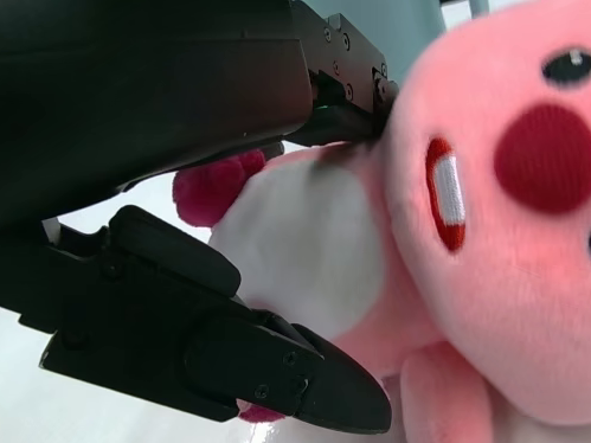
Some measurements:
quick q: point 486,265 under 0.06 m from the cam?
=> no
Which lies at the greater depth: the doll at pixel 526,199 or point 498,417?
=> point 498,417
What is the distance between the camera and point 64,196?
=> roughly 0.067 m
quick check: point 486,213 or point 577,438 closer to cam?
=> point 486,213
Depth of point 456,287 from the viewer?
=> roughly 0.104 m
